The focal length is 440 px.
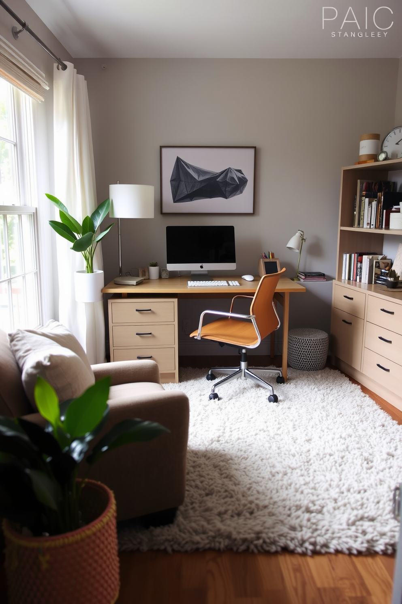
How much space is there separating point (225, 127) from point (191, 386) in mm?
2157

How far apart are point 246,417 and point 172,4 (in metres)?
2.58

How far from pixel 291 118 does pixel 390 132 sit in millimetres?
802

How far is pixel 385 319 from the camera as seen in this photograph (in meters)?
3.01

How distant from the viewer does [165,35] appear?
3201 mm

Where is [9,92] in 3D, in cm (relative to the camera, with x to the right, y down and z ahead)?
(-112, -123, 261)

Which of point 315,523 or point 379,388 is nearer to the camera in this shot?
point 315,523

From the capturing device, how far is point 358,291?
3334 mm

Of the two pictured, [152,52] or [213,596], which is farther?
[152,52]

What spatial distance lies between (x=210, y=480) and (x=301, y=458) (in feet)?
1.68

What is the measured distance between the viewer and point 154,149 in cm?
374

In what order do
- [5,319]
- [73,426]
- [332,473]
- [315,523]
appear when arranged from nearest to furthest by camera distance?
[73,426], [315,523], [332,473], [5,319]

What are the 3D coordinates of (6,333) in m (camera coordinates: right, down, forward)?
(-0.84, 0.14, 1.92)

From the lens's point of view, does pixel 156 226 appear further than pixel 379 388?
Yes

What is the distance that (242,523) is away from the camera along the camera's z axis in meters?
1.79

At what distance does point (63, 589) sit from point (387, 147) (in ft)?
11.7

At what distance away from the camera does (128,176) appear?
12.4 feet

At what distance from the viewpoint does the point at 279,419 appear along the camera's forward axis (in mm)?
2729

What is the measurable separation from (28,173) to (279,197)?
204 cm

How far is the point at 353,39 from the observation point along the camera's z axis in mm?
3262

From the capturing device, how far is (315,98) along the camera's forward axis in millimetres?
3723

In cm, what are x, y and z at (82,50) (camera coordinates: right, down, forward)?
(-93, -197, 349)

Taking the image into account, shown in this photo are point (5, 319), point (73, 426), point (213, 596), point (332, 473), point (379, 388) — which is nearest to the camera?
point (73, 426)
